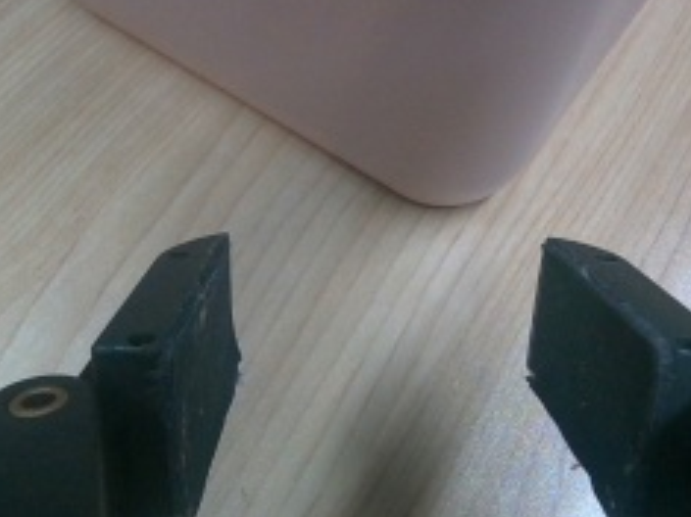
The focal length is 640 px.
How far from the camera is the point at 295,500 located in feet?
0.422

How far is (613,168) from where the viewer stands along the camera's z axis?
16.2 centimetres

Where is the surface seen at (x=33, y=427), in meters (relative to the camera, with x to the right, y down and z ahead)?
(-0.033, 0.018, 0.065)

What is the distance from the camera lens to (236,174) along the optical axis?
6.37 inches

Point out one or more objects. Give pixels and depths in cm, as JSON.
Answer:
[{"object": "pink box", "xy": [366, 33], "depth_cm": 11.7}]

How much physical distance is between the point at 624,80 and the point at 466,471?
0.370 feet

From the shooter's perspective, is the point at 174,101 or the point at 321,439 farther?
the point at 174,101

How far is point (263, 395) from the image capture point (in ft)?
0.453

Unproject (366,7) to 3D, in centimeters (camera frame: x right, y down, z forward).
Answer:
(0.4, -4.4, 11.2)

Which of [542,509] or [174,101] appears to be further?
[174,101]

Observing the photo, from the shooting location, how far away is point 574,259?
0.093 m

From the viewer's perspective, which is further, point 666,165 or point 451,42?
point 666,165

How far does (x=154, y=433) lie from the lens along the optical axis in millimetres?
74

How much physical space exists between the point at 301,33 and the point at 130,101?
6.5 cm

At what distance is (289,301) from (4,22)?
12.4cm

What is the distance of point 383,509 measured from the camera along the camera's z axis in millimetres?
128

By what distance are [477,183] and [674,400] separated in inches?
3.11

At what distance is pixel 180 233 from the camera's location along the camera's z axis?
155 mm
